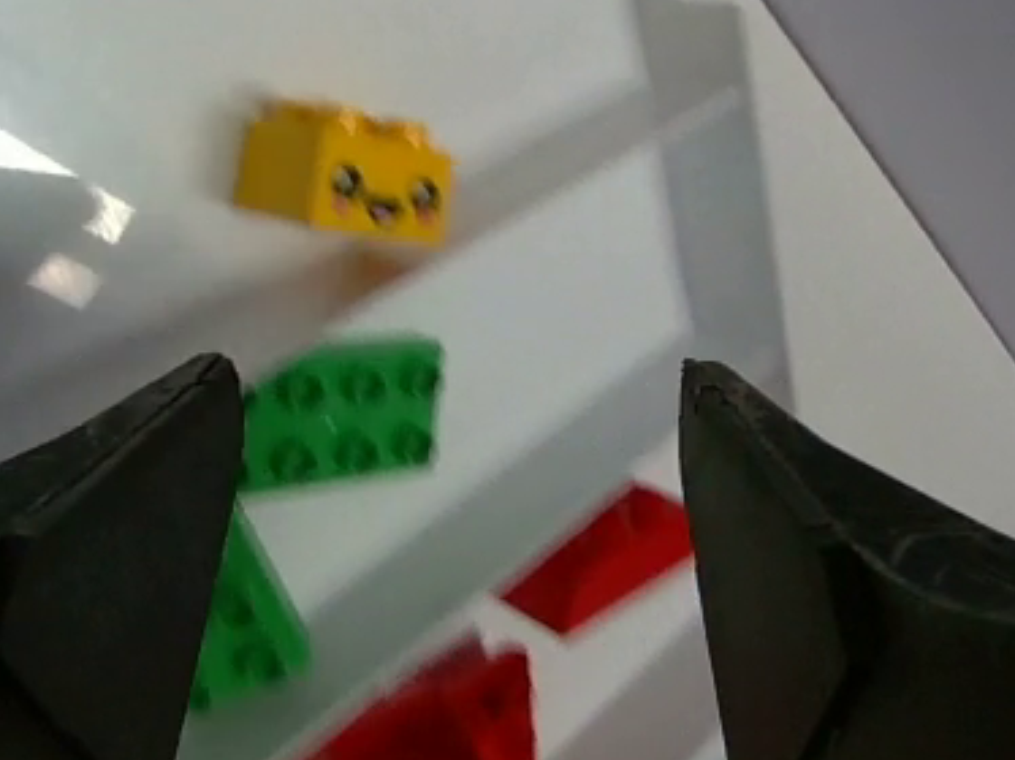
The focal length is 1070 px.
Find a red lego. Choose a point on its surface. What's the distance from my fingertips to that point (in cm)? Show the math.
Where the fingertips would meet: pixel (456, 382), depth: about 14.9 cm
Red lego: pixel (639, 538), depth: about 27.9 cm
Forward = object depth - fingertip depth = 27.9 - 14.9 = 13.0 cm
Right of the fingertips: about 4.3 cm
Down from the fingertips: about 5.6 cm
Straight-line distance = sqrt(forward^2 + right^2 + down^2) = sqrt(13.0^2 + 4.3^2 + 5.6^2) = 14.8 cm
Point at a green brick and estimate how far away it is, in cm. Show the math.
Location: (348, 413)
Edges: (331, 344), (348, 479)
Apparent span = sqrt((348 - 331)^2 + (479 - 344)^2) = 136 px
Physical span: about 3.1 cm
Depth = focal length * physical span / apparent span = 1070 * 3.1 / 136 = 24.4 cm
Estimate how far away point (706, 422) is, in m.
0.128
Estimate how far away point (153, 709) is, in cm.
11.2
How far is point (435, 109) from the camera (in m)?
0.249
